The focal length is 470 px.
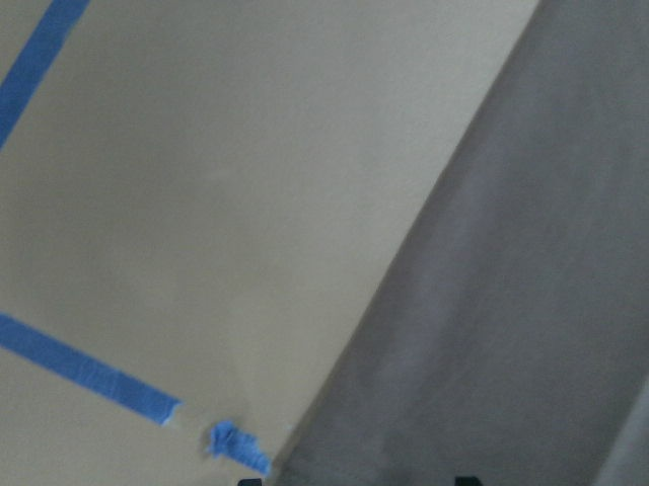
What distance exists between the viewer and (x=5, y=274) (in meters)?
0.150

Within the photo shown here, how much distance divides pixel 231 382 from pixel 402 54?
0.126 metres

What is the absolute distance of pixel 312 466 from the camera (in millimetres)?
162

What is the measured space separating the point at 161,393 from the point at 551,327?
138 mm

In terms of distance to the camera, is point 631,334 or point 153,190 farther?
point 631,334

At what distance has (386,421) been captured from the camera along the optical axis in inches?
6.44

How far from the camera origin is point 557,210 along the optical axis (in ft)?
0.559

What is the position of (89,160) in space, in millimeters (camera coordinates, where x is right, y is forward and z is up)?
(-76, 152, 28)

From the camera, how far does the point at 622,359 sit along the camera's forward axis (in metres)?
0.174

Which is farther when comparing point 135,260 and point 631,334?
point 631,334

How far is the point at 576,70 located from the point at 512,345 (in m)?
0.102

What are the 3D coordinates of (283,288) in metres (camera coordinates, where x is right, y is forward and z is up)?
(-0.014, 0.160, -0.014)

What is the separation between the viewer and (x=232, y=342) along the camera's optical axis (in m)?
0.158

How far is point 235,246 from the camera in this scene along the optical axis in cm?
15.8

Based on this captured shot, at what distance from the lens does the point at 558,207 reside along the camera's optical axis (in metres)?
0.170

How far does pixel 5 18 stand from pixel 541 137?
0.183m

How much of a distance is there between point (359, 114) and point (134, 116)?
7.4 centimetres

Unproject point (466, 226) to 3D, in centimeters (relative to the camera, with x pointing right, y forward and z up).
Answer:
(5.0, 16.6, 0.7)

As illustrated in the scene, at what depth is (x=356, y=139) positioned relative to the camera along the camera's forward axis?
0.531 ft

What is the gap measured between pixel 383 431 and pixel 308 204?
0.083 metres
